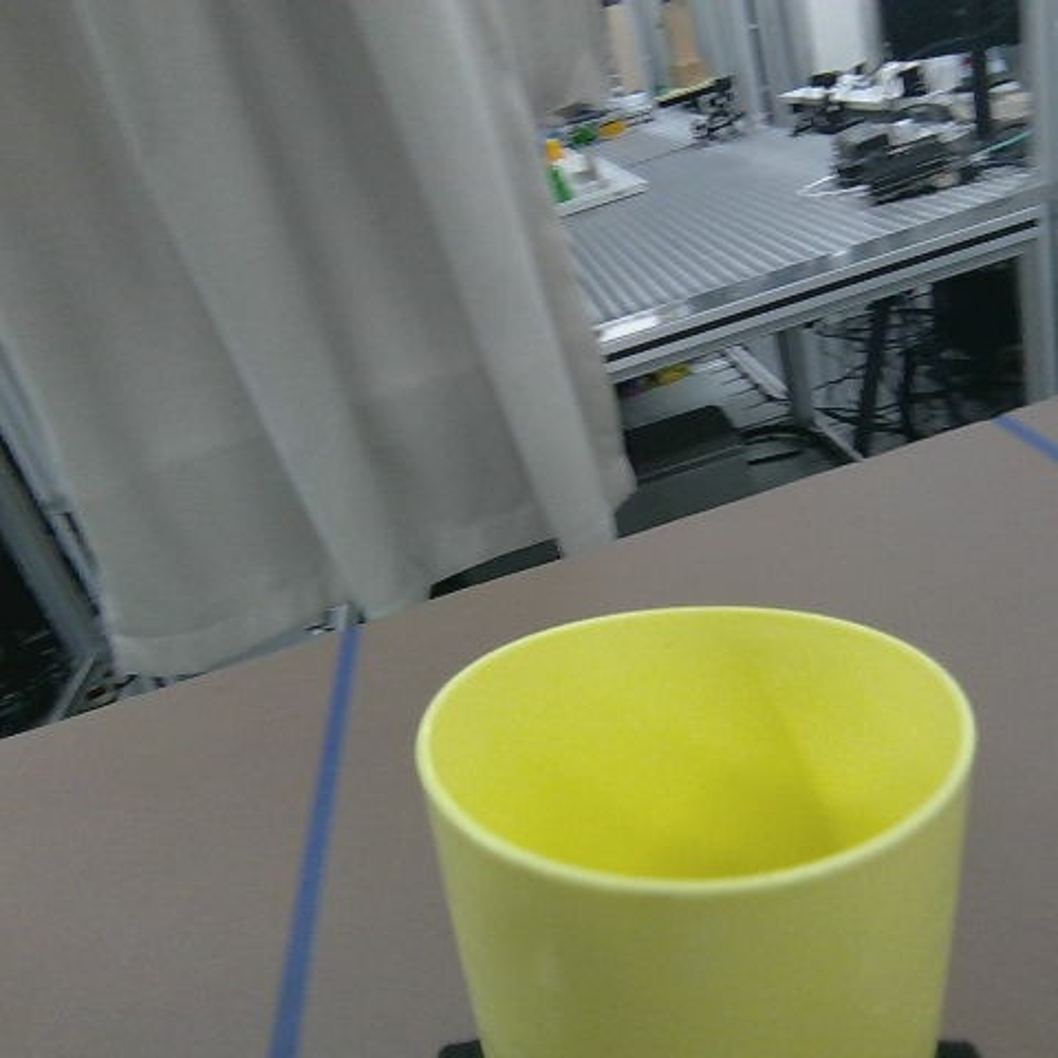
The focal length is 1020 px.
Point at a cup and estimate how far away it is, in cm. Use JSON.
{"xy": [702, 805], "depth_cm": 16.7}
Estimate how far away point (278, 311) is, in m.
1.019
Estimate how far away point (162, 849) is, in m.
0.467
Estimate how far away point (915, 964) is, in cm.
11.5
